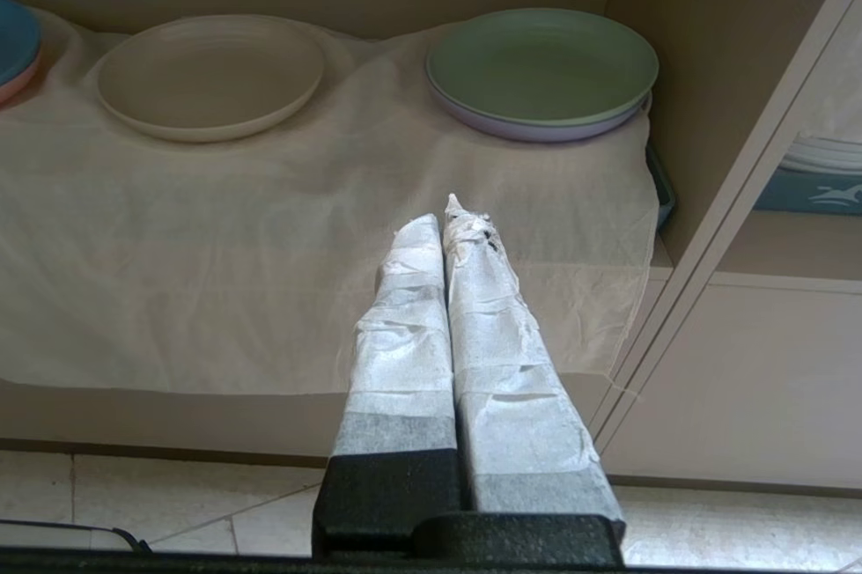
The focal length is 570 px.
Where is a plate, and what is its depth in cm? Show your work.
Pixel: (209, 75)
Opposite edges: (97, 86), (325, 71)
Size in pixels = sqrt((325 - 97)^2 + (86 - 71)^2) = 228 px
Actual size ≈ 19.9 cm
Distance from the camera = focal length * actual size / size in pixels = 570 * 19.9 / 228 = 49.8 cm
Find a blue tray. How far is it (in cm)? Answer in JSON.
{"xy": [851, 172], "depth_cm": 48.7}
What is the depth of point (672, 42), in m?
0.468
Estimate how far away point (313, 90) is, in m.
0.484
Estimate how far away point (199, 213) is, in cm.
44.1
